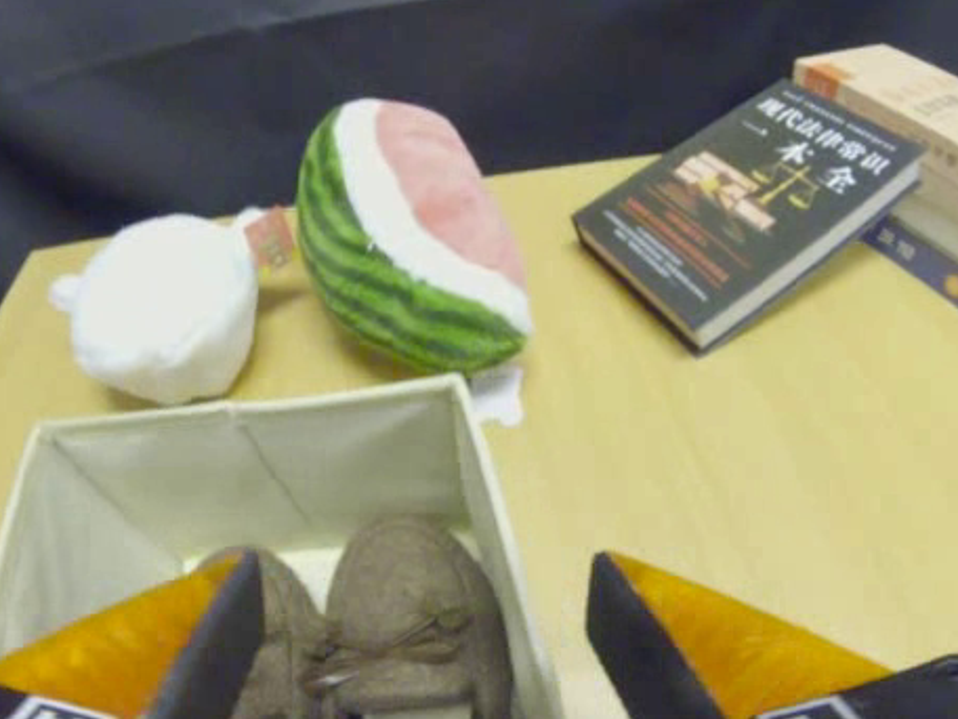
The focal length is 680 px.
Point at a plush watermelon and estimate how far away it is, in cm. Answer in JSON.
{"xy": [402, 236], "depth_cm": 42.5}
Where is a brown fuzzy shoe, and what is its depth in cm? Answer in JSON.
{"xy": [412, 667], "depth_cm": 26.5}
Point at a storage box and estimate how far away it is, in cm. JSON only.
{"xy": [150, 488], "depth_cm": 29.4}
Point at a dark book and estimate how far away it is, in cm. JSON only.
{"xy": [748, 204], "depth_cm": 49.7}
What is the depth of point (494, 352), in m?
0.427
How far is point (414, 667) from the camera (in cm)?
26.5
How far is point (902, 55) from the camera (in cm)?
62.4
